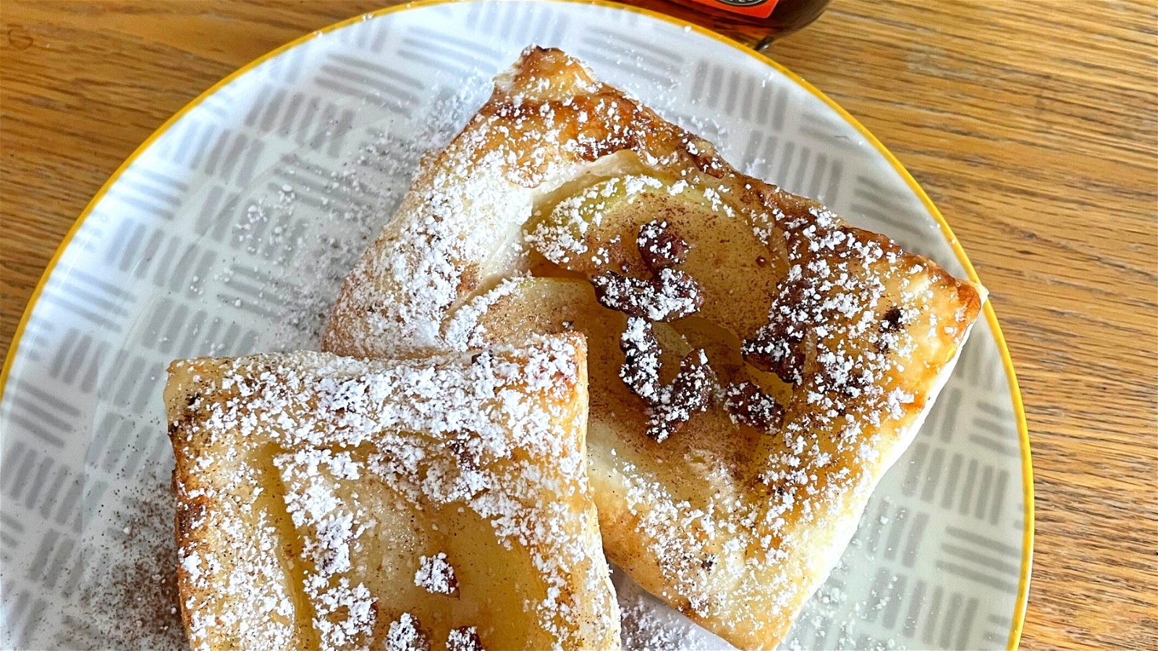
> Tell me the distance from the viewpoint to the golden brown pastry crust at (810, 340). Reply in plain English.
The golden brown pastry crust at (810, 340) lies at roughly 22.7 centimetres from the camera.
